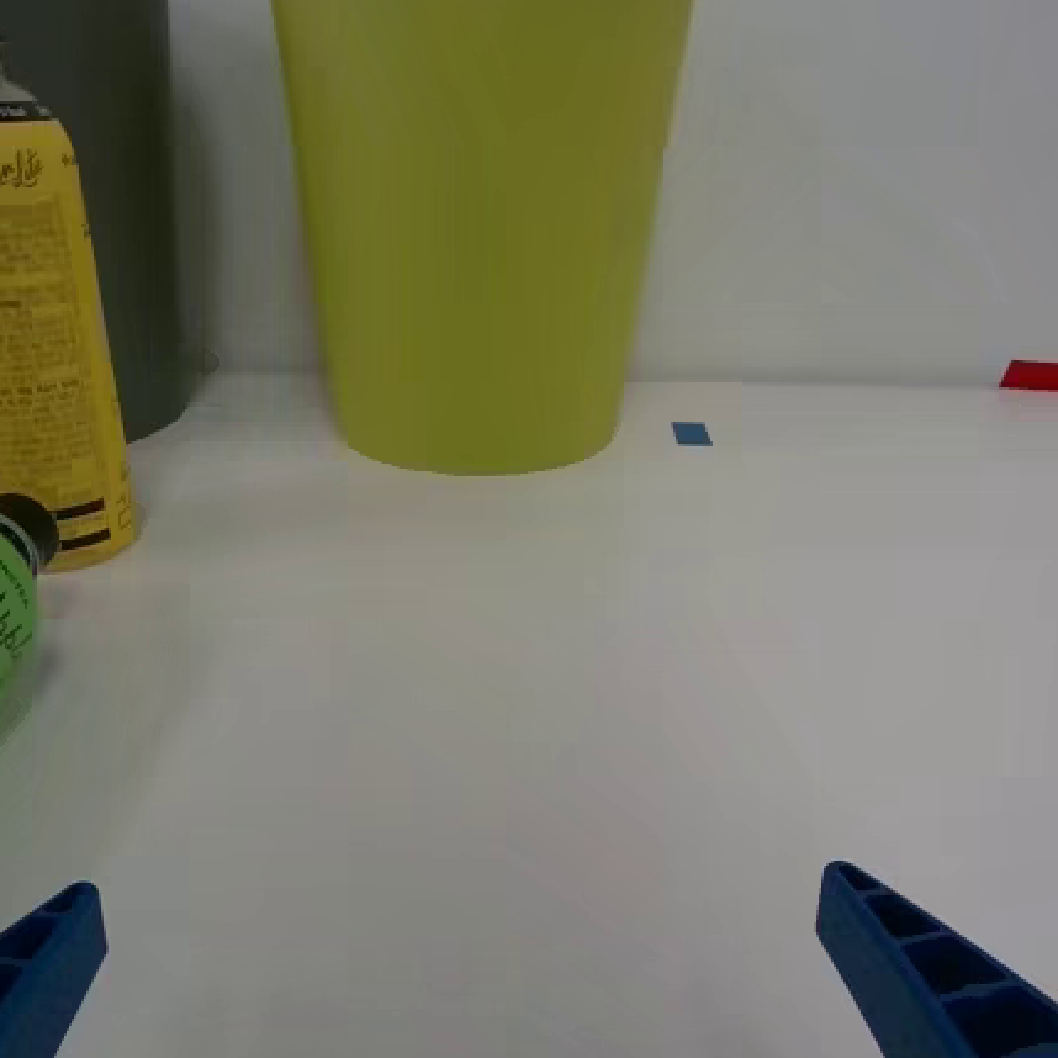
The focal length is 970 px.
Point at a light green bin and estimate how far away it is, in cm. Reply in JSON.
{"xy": [482, 203], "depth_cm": 41.2}
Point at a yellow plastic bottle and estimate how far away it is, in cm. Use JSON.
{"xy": [1, 250], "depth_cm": 32.8}
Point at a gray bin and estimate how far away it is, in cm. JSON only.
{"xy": [131, 176], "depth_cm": 46.5}
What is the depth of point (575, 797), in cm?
27.8
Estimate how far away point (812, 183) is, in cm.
56.3
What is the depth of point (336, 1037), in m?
0.209
